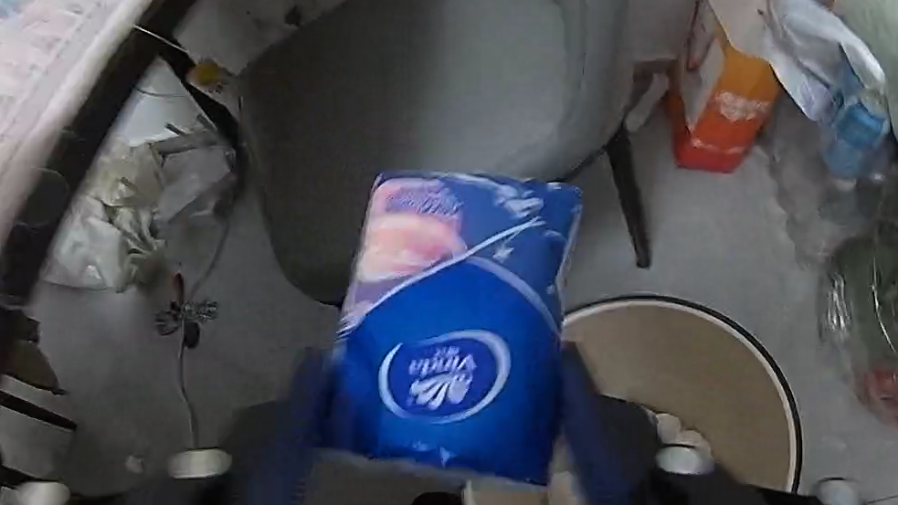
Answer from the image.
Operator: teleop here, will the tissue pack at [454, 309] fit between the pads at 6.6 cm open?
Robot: Yes
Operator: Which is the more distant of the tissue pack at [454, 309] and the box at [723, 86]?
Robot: The box
